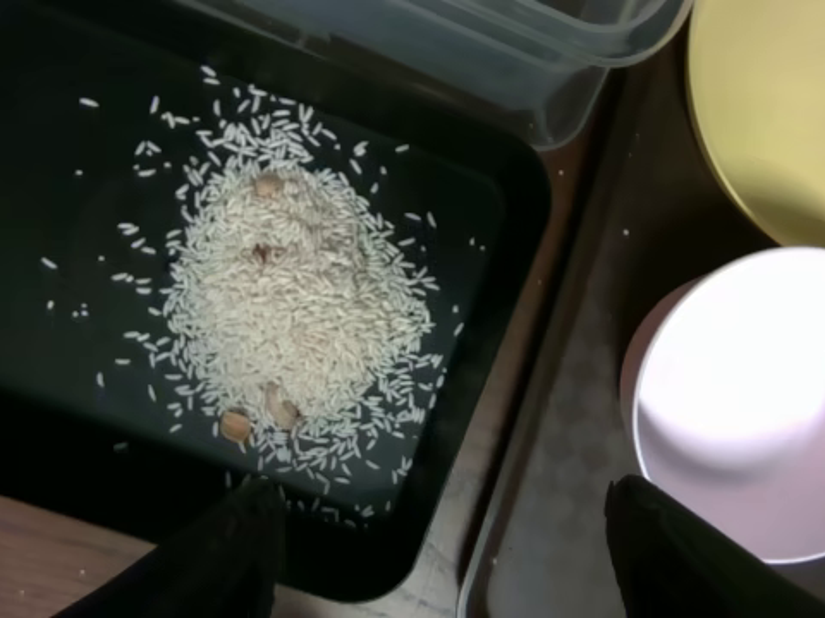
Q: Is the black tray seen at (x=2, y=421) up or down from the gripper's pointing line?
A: Down.
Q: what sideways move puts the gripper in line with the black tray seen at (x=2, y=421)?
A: Left by 187 mm.
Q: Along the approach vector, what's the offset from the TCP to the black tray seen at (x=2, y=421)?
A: 119 mm.
